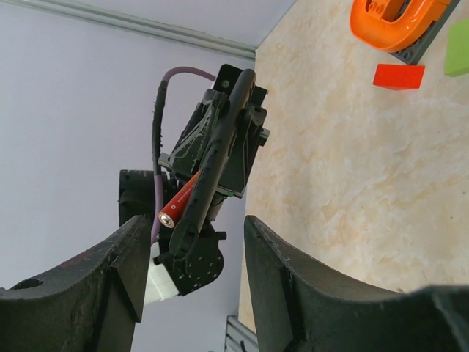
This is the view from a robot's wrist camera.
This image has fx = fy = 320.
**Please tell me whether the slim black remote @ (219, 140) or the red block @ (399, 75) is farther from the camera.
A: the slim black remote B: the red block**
B

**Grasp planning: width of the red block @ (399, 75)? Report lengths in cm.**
2.8 cm

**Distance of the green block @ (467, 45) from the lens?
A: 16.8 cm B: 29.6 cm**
B

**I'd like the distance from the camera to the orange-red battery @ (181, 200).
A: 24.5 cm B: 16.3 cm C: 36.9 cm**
B

